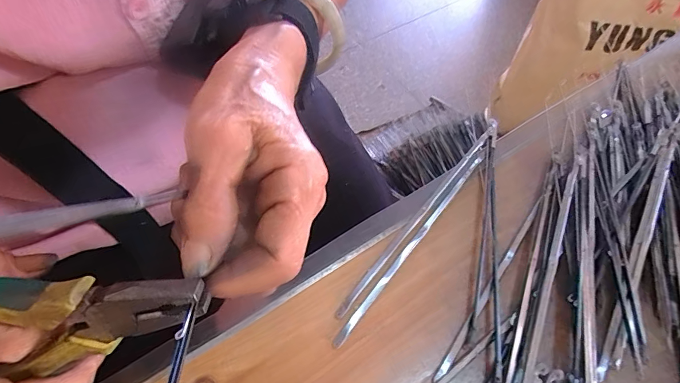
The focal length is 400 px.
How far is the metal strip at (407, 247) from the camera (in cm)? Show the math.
Opposite edges: (496, 132), (332, 342)
Actual span ~ 17.9 cm
Span in the image = sqrt((496 - 332)**2 + (342 - 132)**2) = 266 px
Depth = focal length * actual span / span in the image = 400 * 17.9 / 266 = 26.9 cm
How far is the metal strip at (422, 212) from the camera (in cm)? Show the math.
Opposite edges: (496, 123), (339, 318)
Actual span ~ 17.1 cm
Span in the image = sqrt((496 - 339)**2 + (318 - 123)**2) = 250 px
Depth = focal length * actual span / span in the image = 400 * 17.1 / 250 = 27.4 cm
